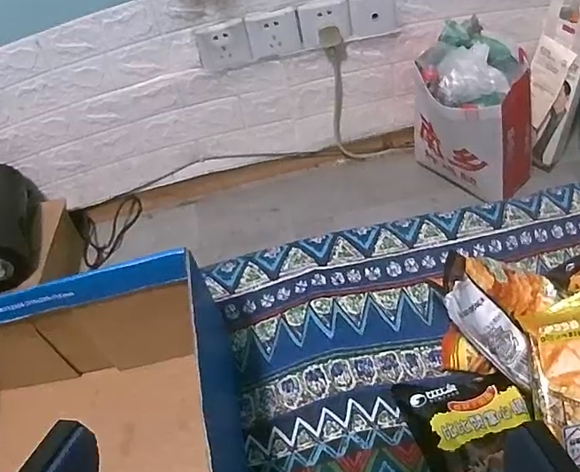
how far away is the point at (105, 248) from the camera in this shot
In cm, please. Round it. I'd estimate 102 centimeters.
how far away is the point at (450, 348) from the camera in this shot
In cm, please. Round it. I'd estimate 36 centimeters.
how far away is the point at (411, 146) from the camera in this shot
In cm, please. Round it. I'd estimate 107 centimeters.
